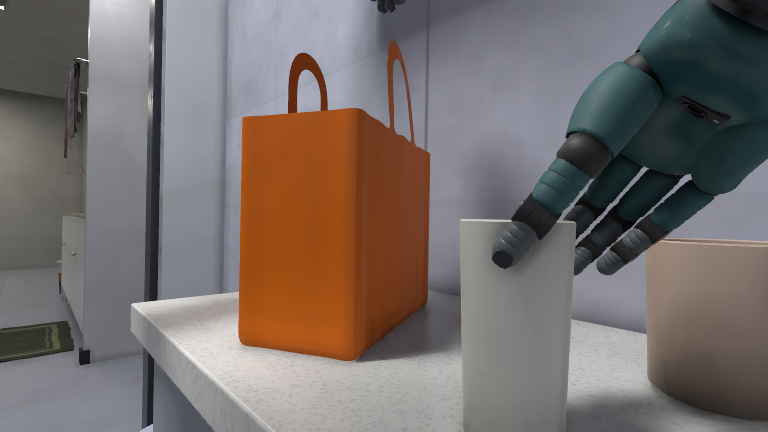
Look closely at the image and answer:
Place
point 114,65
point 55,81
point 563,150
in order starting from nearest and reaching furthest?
point 563,150
point 114,65
point 55,81

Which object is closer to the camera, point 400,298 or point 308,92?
point 400,298

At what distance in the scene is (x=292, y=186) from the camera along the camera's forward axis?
37.4 cm

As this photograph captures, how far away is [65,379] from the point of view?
6.888 ft

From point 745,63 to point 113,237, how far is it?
2.836 meters

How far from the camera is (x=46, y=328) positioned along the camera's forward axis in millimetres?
2980

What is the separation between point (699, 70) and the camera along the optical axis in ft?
0.521

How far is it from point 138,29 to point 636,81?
2.989m

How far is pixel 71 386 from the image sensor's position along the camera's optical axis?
2017 millimetres

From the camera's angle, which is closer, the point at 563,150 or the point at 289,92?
the point at 563,150

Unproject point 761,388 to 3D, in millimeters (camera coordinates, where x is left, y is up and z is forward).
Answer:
(-237, -108, 256)

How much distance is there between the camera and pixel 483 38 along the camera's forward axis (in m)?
0.636

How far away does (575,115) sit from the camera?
0.625 feet

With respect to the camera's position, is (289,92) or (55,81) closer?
(289,92)

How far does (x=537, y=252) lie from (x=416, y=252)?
1.071 ft

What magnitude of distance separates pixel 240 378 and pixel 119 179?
257.5 centimetres

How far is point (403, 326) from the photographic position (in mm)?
472

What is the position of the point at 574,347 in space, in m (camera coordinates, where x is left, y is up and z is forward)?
(-0.189, -0.131, 0.406)

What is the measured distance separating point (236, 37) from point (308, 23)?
501mm

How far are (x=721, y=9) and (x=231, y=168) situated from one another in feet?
4.728

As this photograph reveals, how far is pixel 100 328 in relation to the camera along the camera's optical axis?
235.9 centimetres

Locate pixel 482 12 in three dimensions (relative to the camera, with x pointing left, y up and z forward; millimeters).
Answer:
(-154, 318, 638)

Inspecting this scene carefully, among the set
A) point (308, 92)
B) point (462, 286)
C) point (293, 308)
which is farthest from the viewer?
point (308, 92)
